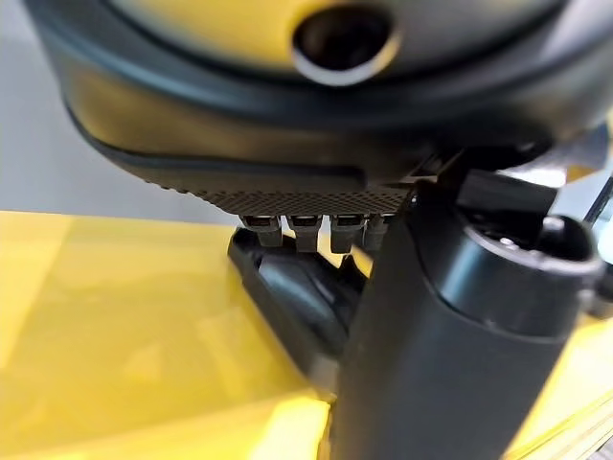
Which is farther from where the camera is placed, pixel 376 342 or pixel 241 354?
pixel 241 354

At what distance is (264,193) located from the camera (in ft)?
0.262

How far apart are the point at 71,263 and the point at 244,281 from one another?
131 millimetres

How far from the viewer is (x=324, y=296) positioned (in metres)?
0.138

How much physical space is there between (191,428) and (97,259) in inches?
5.82

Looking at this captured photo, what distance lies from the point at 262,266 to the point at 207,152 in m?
0.091

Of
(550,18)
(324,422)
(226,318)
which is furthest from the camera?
(226,318)

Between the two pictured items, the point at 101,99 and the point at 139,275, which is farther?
the point at 139,275

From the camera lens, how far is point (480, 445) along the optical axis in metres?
0.065

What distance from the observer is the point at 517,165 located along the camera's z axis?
54mm

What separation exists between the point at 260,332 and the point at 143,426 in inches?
2.36

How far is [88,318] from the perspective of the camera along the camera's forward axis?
15.1cm

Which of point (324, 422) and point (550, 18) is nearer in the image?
point (550, 18)

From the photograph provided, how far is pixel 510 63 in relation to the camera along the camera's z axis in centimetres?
4.4

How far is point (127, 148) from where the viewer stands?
2.50 inches

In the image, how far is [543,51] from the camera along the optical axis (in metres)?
0.043

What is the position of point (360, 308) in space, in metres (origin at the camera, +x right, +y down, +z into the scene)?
(0.011, 0.018, 0.078)

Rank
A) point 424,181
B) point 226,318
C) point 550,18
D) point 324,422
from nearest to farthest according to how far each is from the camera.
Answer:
point 550,18
point 424,181
point 324,422
point 226,318

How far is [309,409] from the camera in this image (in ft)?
0.387

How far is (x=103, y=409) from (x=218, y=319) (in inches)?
2.27

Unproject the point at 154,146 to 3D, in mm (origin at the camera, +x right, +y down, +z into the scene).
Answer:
(-35, -20, 61)

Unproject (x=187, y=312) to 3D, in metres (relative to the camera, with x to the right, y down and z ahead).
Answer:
(-0.071, 0.038, 0.157)

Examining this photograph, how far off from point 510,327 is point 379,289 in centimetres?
2.6
